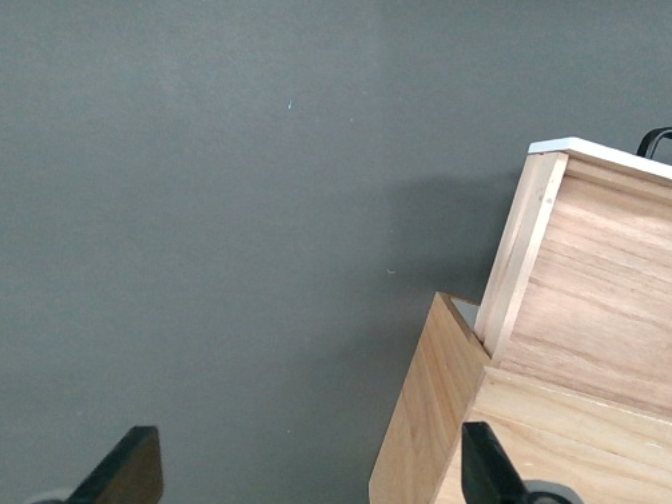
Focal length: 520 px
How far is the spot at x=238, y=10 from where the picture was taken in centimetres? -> About 51.7 cm.
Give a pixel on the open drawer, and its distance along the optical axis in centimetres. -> x=636, y=298, 44.1 cm
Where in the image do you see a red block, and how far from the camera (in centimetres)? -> Red block not found.
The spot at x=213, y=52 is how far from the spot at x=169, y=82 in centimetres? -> About 5.4 cm.
